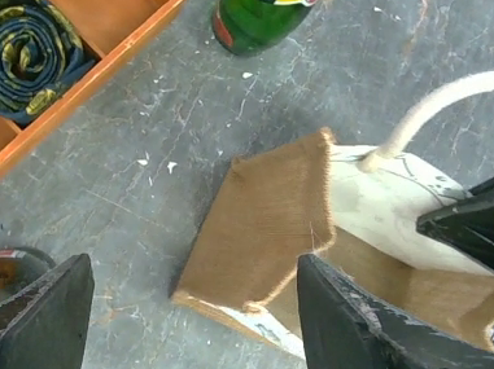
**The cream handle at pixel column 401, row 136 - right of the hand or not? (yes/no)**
Yes.

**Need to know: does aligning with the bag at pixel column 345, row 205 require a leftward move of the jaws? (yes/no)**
No.

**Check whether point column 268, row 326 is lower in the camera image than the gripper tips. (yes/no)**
Yes.

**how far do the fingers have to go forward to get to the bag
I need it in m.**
~0.166 m.

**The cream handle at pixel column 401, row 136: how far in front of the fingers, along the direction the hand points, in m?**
~0.135 m.

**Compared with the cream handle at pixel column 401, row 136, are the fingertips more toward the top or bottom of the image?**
Bottom.

